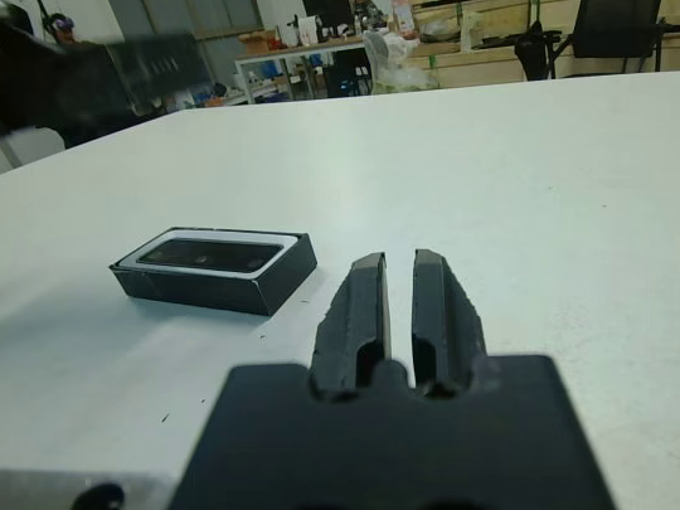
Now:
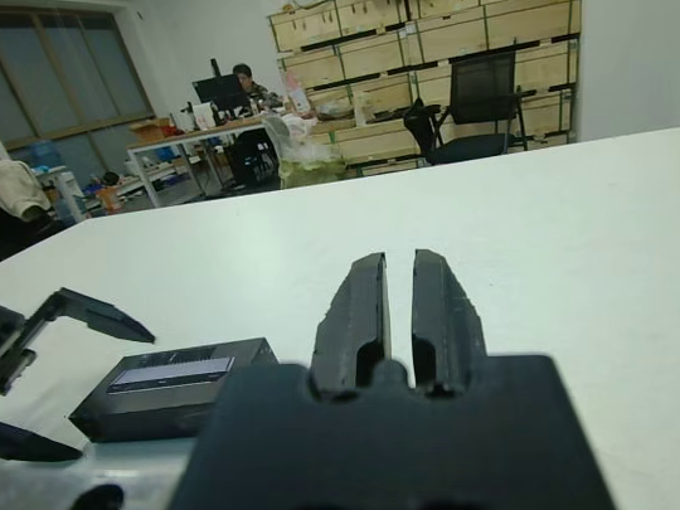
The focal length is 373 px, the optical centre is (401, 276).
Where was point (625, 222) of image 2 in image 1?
out of view
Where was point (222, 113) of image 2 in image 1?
[325, 31]
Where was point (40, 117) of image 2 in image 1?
[161, 21]
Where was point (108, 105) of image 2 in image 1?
[222, 14]
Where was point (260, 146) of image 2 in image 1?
[357, 71]
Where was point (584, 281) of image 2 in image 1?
out of view
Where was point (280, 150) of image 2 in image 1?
[376, 71]
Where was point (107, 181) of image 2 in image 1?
[216, 92]
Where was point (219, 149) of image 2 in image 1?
[319, 70]
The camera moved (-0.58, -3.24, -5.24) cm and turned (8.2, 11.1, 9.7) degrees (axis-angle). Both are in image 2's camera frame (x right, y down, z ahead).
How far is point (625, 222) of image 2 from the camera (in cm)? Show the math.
Same point in image 1: out of view, so can't triangulate
Depth ≈ 36.5 cm
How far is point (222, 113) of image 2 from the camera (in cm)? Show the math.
Same point in image 1: (325, 31)
Lens distortion: small
With the camera's turn undone = (325, 31) rotated by (-8.2, -11.1, -9.7) degrees = (219, 109)
Disparity in y = 109 − 113 = -4 px, too small to triangulate
Depth ≈ 378.4 cm
